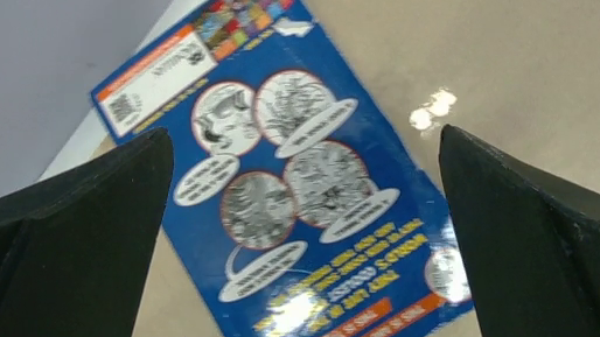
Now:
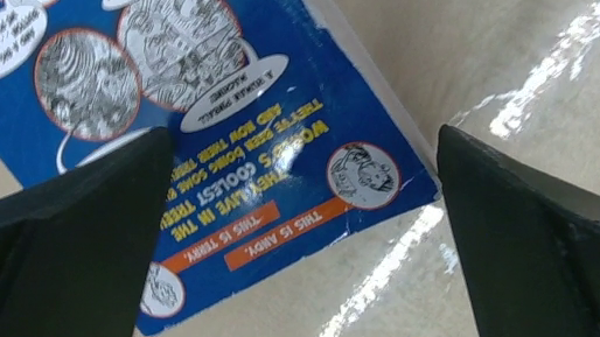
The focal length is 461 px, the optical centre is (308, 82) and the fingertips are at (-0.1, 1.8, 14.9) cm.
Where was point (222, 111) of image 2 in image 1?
[351, 228]
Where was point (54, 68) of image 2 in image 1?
[237, 197]
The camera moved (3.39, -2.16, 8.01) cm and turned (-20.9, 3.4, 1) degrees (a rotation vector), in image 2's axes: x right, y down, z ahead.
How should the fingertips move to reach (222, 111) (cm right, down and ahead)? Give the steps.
Same point in image 1: (351, 228)
Lens distortion: small
Without the rotation = (351, 228) rotated by (20.9, -3.4, -1) degrees = (323, 54)
Shift in x = 323 - 222 = 101 px
Pixels from centre = 323 - 308 = 15 px
Depth = (focal length · move right - pixels from centre · move ahead) / shift = (461 · 3.39 - 15 · 8.01) / 101 = (1562.79 - 120.15) / 101 = 1442.64 / 101 = 14.3 cm
Right of the camera = (x - centre x) · depth / focal length = (222 - 308) · 14.3 / 461 = -2.7 cm
Down from the camera = (y - centre y) · depth / focal length = (111 - 82) · 14.3 / 461 = 0.9 cm
Offset = (right, down, depth) - fingertips = (-2.7, 0.9, 14.3) - (-0.1, 1.8, 14.9) = (-2.6, -0.9, -0.6) cm
If I closed now, would that point be between the fingertips? maybe
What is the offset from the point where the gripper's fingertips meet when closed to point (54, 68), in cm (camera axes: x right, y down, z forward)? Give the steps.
Same point in image 1: (237, 197)
Lens distortion: small
Without the rotation = (237, 197) rotated by (20.9, -3.4, -1) degrees = (211, 28)
Shift in x = 211 - 54 = 157 px
Pixels from centre = 211 - 308 = -97 px
Depth = (focal length · move right - pixels from centre · move ahead) / shift = (461 · 3.39 - (-97) · 8.01) / 157 = (1562.79 - (-776.97)) / 157 = 2339.76 / 157 = 14.9 cm
Right of the camera = (x - centre x) · depth / focal length = (54 - 308) · 14.9 / 461 = -8.2 cm
Down from the camera = (y - centre y) · depth / focal length = (68 - 82) · 14.9 / 461 = -0.5 cm
Offset = (right, down, depth) - fingertips = (-8.2, -0.5, 14.9) - (-0.1, 1.8, 14.9) = (-8.1, -2.3, 0.0) cm
If I closed now, would that point be between the fingertips? no
